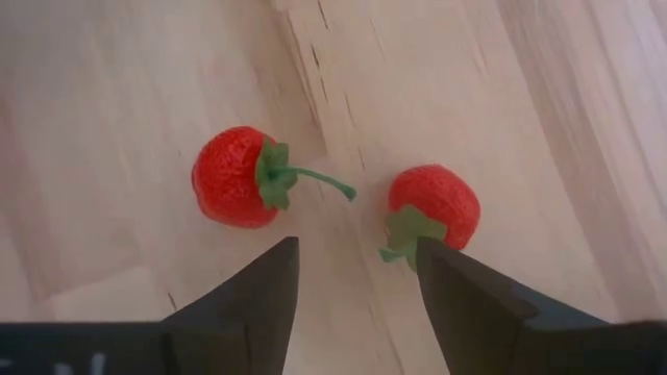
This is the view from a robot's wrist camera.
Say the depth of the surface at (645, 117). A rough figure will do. about 18 centimeters
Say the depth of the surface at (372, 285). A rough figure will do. about 16 centimeters
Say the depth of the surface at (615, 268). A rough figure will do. about 18 centimeters
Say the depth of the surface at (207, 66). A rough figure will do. about 16 centimeters
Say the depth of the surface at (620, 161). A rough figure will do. about 18 centimeters
